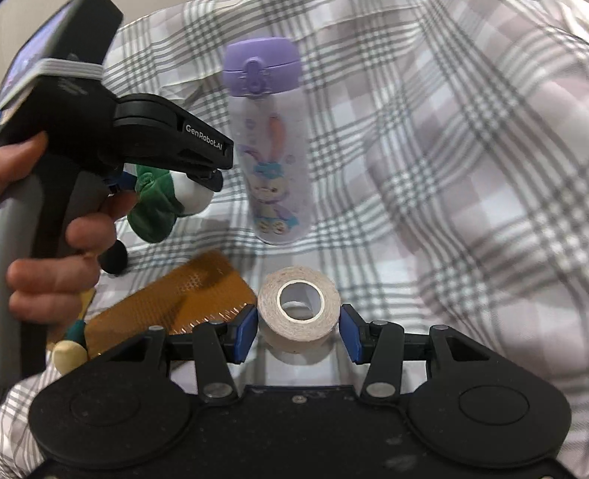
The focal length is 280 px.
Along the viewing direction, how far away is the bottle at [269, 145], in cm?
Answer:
Around 20 centimetres.
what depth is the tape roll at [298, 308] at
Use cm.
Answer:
Maybe 16 centimetres.
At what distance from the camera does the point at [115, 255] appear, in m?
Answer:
Looks like 0.25 metres.
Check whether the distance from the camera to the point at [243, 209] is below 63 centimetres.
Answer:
yes
